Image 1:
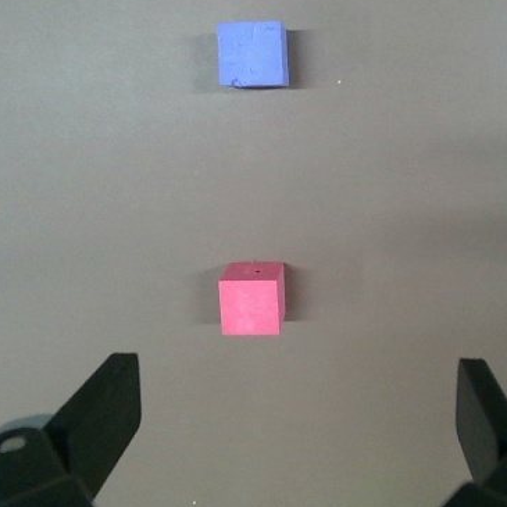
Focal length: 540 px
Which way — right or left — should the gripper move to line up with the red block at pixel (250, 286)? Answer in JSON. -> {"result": "left"}
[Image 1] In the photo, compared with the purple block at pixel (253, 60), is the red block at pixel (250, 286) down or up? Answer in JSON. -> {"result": "down"}
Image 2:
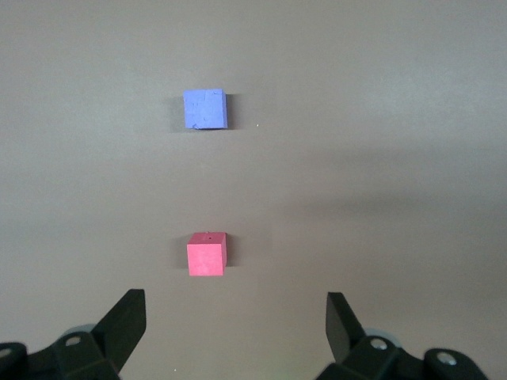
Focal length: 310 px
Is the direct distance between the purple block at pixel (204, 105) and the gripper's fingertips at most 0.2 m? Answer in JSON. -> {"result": false}
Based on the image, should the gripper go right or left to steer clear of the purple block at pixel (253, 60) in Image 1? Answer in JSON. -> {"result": "right"}
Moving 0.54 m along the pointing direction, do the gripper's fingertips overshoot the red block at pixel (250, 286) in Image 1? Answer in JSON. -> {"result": true}
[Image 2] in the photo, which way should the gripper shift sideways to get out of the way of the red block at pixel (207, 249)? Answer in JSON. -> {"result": "right"}
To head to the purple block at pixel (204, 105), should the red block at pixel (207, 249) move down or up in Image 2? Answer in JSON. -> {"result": "up"}
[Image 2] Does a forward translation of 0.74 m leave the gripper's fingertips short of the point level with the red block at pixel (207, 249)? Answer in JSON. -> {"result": false}
